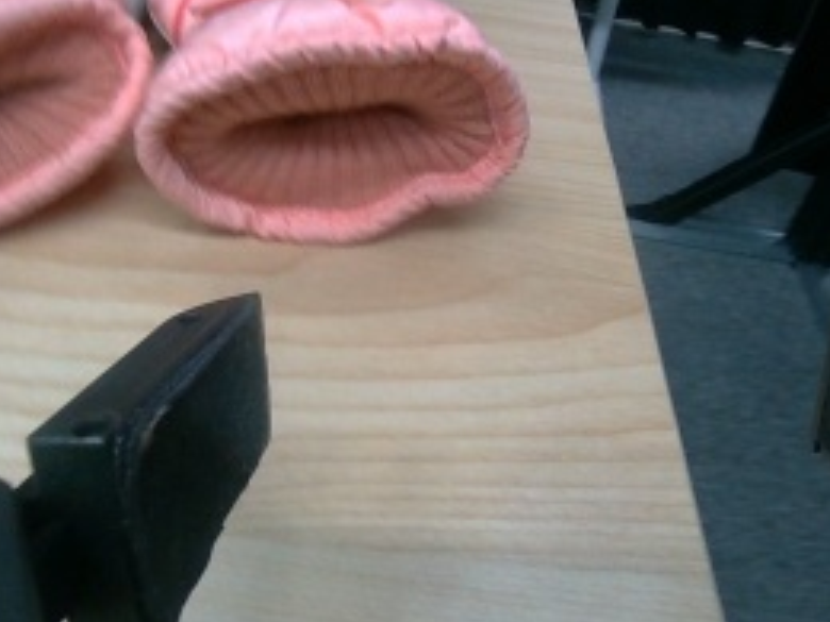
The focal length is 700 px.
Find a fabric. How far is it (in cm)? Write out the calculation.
Location: (333, 119)
Edges: (154, 81), (515, 81)
Size in pixels = 515 − 154 = 361 px
Real size ≈ 8.5 cm
Depth = focal length × real size / size in pixels = 700 × 8.5 / 361 = 16.5 cm
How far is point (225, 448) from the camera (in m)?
0.084
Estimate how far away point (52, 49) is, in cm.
16.7
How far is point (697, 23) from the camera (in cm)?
208.8
